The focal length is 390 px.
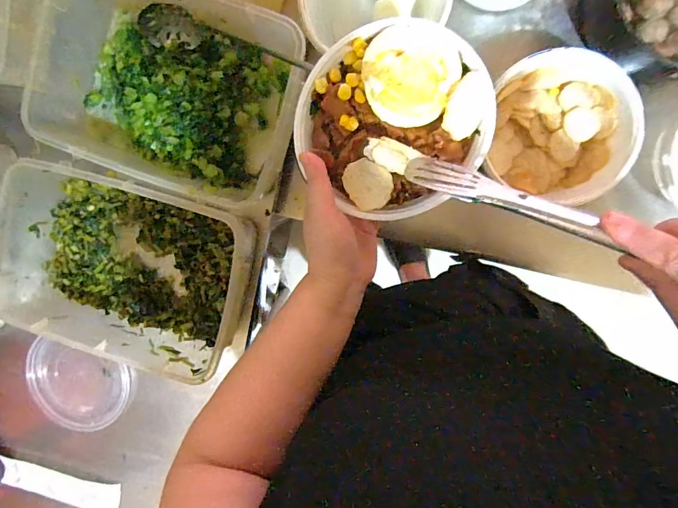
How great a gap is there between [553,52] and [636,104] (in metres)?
0.10

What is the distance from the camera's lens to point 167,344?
0.51 metres

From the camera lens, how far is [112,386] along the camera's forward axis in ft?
1.87

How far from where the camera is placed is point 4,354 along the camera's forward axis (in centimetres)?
60.5

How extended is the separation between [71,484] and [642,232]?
864mm

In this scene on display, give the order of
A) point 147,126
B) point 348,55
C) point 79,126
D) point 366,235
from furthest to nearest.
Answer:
point 79,126 > point 147,126 > point 366,235 > point 348,55

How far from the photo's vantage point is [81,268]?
21.21 inches

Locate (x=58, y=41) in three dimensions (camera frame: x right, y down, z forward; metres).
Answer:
(-0.360, -0.272, 0.463)

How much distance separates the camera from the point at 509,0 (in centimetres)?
47.3

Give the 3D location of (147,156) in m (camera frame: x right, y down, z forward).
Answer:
(-0.255, -0.130, 0.495)

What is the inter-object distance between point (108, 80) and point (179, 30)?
121 millimetres

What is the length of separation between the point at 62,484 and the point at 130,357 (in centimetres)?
38.0

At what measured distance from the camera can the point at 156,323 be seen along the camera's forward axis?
534 mm

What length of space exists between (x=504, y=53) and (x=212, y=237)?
47.5 centimetres

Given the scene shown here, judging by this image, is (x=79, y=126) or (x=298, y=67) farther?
(x=79, y=126)

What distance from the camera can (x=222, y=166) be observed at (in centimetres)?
49.3

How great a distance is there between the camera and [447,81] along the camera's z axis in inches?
12.40

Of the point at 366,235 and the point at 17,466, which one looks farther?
the point at 17,466

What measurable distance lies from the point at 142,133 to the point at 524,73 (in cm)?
47.2

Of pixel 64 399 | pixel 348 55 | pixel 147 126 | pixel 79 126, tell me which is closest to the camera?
pixel 348 55

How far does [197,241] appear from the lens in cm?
49.6

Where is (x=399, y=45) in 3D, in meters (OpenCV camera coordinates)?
(0.048, -0.170, 0.313)

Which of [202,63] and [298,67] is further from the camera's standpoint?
[202,63]
